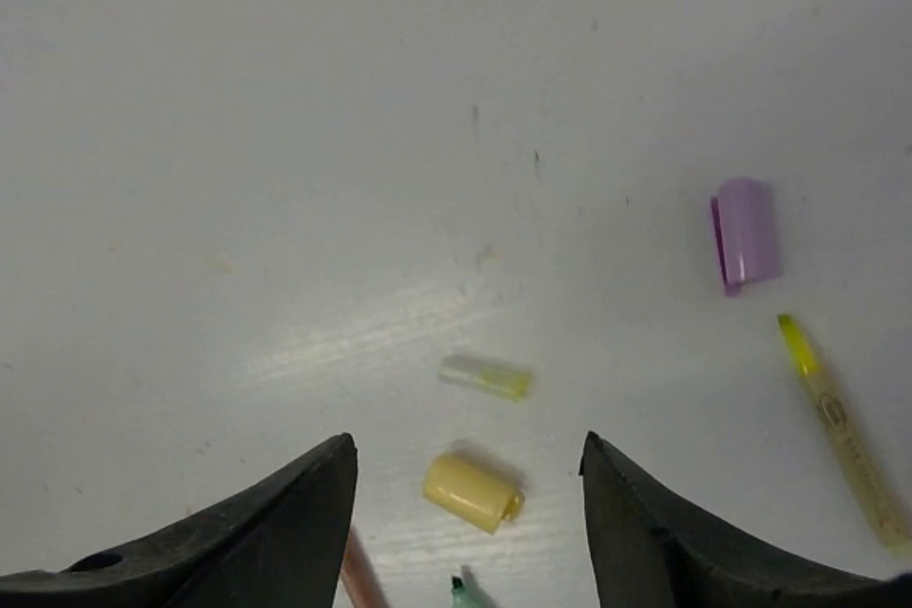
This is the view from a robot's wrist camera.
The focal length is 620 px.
<question>How long is the purple cap at column 744, row 200 at its longest point? Roughly is fine. Tell me briefly.</question>
<answer>40 millimeters, roughly.</answer>
<question>Planning a pinch grasp on the purple cap at column 744, row 200: how wide is it? Roughly is fine. Answer in a sentence.</question>
<answer>I'd estimate 24 millimeters.</answer>
<question>how far away is the yellow pen cap at column 463, row 489 from the purple cap at column 744, row 200
Roughly is fine. Tell me briefly.</question>
<answer>About 167 millimeters apart.</answer>
